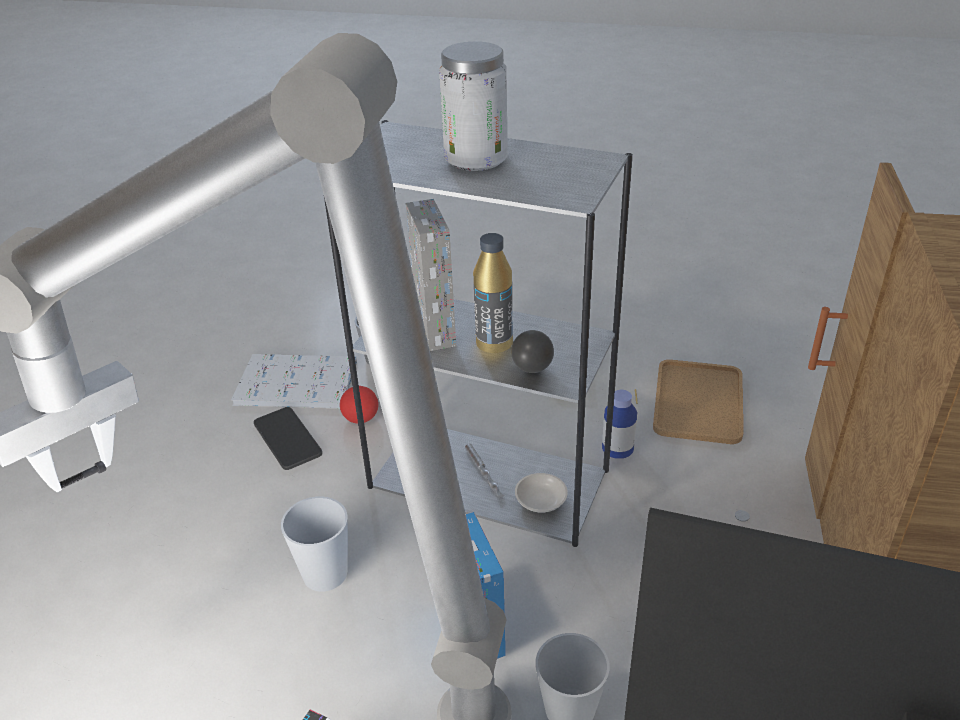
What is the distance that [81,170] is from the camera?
2394 millimetres

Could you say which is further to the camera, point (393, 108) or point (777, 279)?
point (393, 108)

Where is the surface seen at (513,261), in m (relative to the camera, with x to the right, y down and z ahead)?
(0.072, -0.213, 1.954)

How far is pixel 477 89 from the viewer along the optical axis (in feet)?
3.347

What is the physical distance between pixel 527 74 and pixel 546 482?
1827mm

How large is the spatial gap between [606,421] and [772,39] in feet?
7.225

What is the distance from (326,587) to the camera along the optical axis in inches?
49.46

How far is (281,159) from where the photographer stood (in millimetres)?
654

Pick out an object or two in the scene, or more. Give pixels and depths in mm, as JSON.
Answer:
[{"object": "bottle", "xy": [493, 296], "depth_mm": 1183}]

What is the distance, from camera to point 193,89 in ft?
9.345

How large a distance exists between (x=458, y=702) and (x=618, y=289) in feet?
1.850

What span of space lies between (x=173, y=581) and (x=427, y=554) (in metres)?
0.572

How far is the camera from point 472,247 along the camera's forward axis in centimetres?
200.8

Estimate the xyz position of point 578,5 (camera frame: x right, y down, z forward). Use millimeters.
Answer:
(352, -1267, 3231)

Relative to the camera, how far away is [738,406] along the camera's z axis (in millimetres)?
1544

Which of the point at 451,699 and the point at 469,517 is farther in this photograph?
the point at 469,517

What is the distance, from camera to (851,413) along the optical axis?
3.953 feet

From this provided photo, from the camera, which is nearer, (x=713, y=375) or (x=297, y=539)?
(x=297, y=539)
